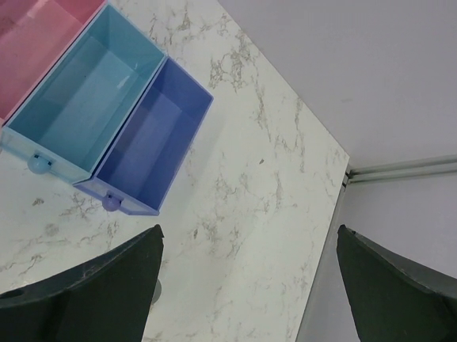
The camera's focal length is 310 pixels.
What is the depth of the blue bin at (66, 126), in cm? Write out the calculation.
True span ≈ 18.1 cm
Edges: (31, 170), (142, 35)
Span in pixels = √((142 − 31)² + (170 − 35)²) = 175 px
Depth = focal length × true span ÷ span in pixels = 310 × 18.1 ÷ 175 = 32.1 cm
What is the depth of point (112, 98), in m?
0.373
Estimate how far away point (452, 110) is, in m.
0.511
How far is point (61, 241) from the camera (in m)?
0.329
